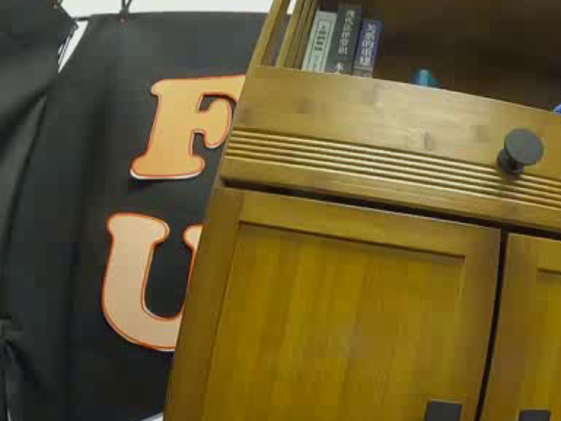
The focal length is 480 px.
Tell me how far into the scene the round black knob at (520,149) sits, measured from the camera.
387 mm.
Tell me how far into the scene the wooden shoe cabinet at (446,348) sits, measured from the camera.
376 mm.
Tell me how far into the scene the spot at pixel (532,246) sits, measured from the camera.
388 mm.
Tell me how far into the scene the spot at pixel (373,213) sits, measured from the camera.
417 mm.
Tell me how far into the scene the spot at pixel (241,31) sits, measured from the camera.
1151 mm.
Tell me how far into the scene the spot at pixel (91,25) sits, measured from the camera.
1209 mm.
